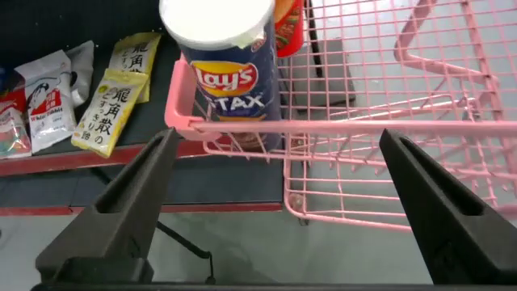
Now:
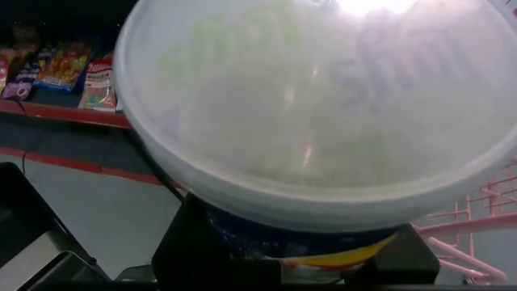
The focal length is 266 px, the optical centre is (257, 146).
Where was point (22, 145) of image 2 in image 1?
out of view
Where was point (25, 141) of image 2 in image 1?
out of view
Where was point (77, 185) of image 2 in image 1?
[57, 230]
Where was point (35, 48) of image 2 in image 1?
out of view
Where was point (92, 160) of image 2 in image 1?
[61, 202]
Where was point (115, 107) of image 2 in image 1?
[32, 150]
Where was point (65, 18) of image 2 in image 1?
out of view
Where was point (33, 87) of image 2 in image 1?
out of view
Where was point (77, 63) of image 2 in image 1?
out of view
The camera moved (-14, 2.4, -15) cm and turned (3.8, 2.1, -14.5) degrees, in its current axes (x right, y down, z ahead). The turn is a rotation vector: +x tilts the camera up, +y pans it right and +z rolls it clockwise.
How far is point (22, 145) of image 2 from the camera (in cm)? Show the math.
In image 1: out of view, so can't triangulate
Depth ~ 130.8 cm
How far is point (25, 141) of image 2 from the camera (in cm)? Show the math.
In image 1: out of view, so can't triangulate
Depth ~ 131.4 cm
